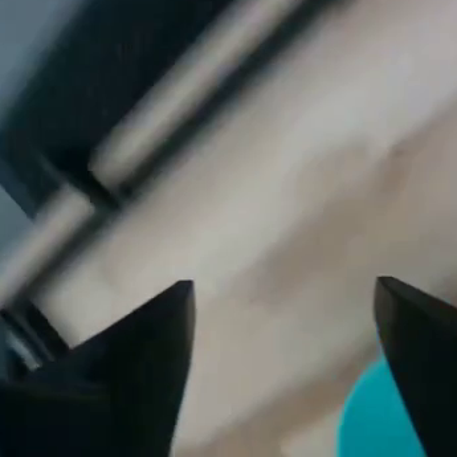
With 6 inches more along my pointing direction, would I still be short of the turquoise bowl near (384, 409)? nope
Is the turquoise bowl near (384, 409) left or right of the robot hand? right
